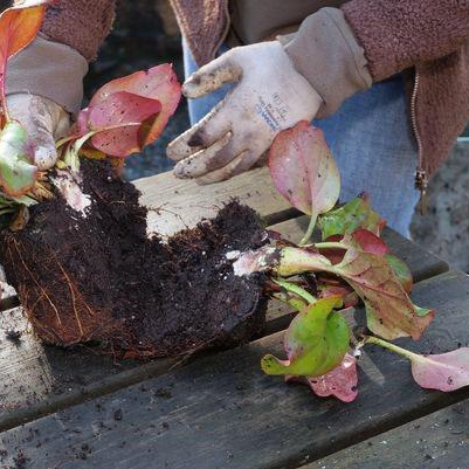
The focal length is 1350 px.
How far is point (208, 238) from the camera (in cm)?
114.9
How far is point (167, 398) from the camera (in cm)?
108.2
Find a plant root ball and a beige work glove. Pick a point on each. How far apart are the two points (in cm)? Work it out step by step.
Plant root ball: pixel (132, 275), depth ≈ 113.7 cm
Beige work glove: pixel (242, 111), depth ≈ 122.9 cm
Gap in the image plane ≈ 17.7 cm
Depth gap = 122.9 - 113.7 = 9.2 cm
Distance = √(gap in the image plane² + depth gap²) = √(17.7² + 9.2²) = 19.9 cm
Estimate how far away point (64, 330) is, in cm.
111.8
